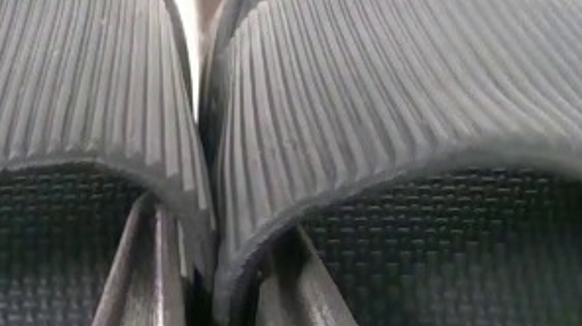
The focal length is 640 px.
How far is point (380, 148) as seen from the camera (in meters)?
0.08

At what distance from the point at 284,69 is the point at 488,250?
0.05 m

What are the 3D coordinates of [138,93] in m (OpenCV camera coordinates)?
(-0.020, -0.009, 0.084)

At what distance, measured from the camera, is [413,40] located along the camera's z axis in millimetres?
97

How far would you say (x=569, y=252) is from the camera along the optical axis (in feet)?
0.39

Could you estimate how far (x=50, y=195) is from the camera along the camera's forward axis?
10.7 cm

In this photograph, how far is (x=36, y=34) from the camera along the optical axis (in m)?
0.09

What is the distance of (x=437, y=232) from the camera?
117 millimetres

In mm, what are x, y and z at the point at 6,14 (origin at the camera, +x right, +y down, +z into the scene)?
(-42, -23, 93)

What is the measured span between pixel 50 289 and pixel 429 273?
0.207ft

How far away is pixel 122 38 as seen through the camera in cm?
9.3

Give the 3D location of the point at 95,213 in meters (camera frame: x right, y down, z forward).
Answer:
(-0.033, 0.008, 0.106)

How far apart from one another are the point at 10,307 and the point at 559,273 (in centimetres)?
9.0

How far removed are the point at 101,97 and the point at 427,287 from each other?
6.3 cm

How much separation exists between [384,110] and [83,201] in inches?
2.13

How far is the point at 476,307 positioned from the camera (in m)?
0.11

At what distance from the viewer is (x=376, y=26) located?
10.1 centimetres

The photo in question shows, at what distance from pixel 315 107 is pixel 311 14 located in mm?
26
